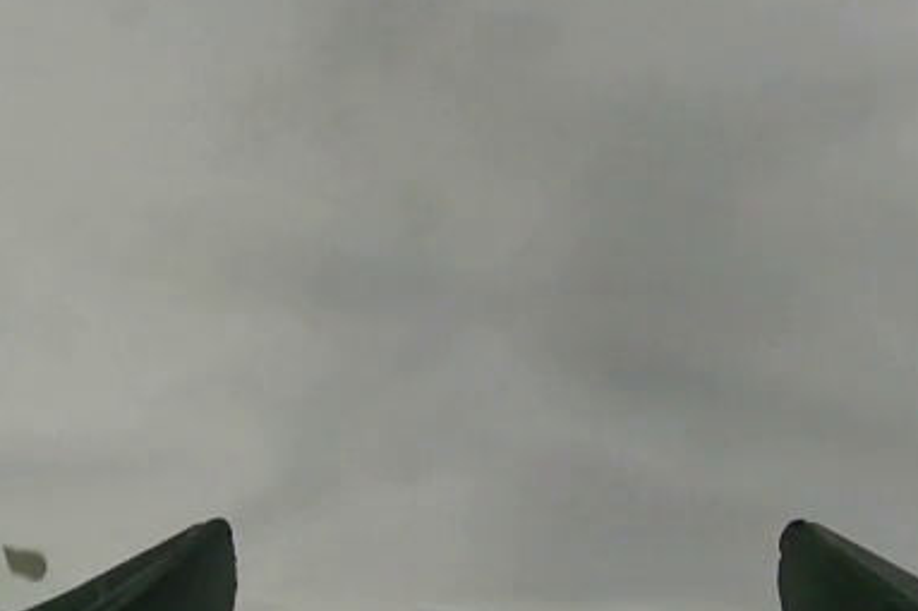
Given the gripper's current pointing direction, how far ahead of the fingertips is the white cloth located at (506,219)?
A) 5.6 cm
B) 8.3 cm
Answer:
B
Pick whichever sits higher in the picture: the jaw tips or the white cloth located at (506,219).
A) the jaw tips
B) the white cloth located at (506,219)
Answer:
B
